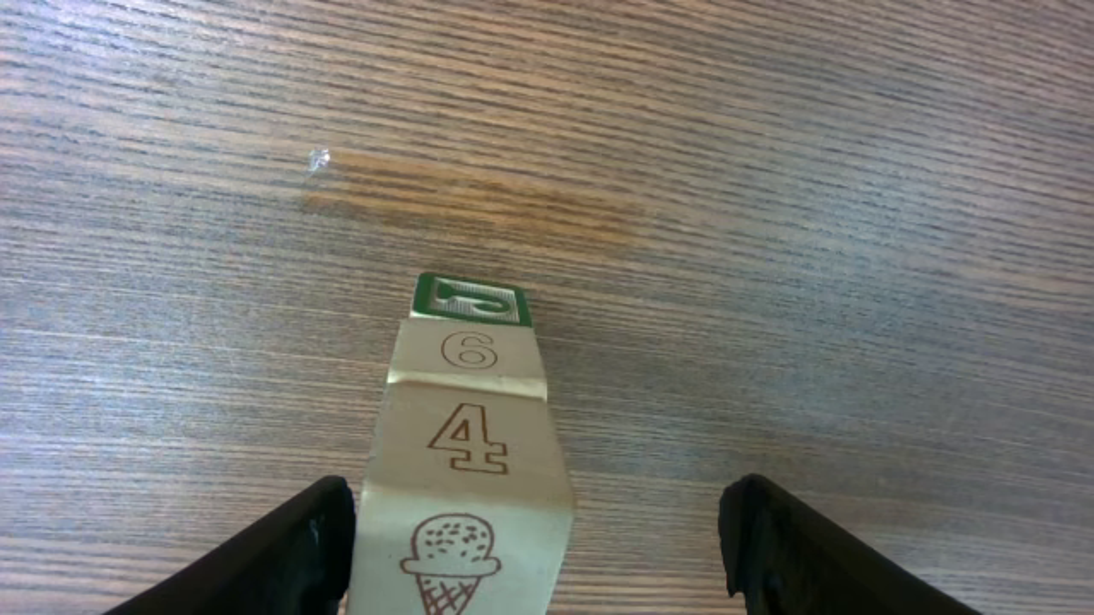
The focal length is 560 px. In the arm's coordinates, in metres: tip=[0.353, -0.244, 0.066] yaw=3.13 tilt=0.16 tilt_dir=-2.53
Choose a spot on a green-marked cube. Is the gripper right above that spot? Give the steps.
Green-marked cube: pixel (453, 298)
Spot straight below the gripper: (544, 505)
Gap right in the image ≈ -0.016 m
Gap up in the image ≈ 0.017 m
Image right, in the arm's axes = (cos(yaw), sin(yaw)) = (cos(3.13), sin(3.13)) = (-1.000, 0.012)
Image up, in the arm's axes = (-sin(yaw), cos(yaw)) = (-0.012, -1.000)
Move = gap right × image right + gap up × image up = -0.016 × (-1.000, 0.012) + 0.017 × (-0.012, -1.000) = (0.016, -0.017) m
Target = tip + move = (0.353, -0.244) + (0.016, -0.017) = (0.369, -0.261) m
Length of the move = √(0.016² + (-0.017)²) = 0.023 m
Lined up (within 0.02 m)? 0.023 ≥ 0.02, so no
